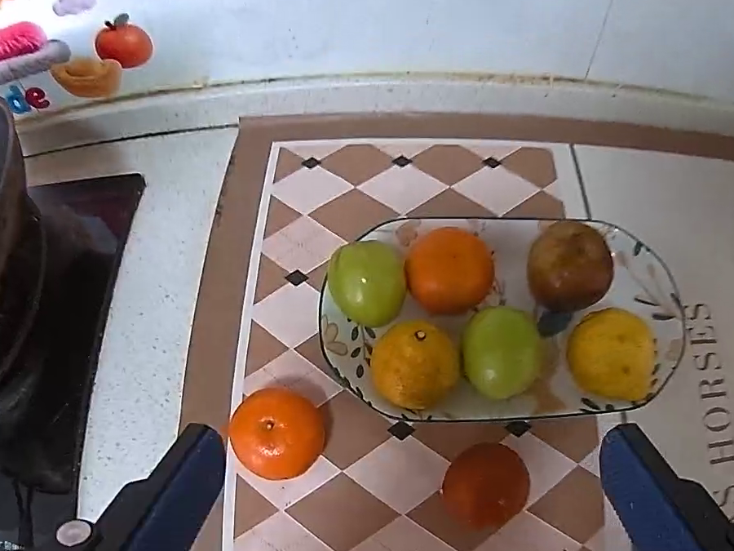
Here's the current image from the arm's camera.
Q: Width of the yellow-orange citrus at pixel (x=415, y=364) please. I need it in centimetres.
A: Maybe 5.7 cm.
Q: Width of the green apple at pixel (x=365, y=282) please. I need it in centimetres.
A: Maybe 5.2 cm.
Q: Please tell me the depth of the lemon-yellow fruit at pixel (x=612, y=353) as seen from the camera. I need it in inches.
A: About 11.9 in.
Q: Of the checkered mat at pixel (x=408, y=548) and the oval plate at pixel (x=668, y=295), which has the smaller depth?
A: the checkered mat
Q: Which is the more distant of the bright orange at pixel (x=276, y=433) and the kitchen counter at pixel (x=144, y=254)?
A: The kitchen counter is the more distant one.
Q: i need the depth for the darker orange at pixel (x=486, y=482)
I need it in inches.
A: The darker orange at pixel (x=486, y=482) sits about 11.0 in away.
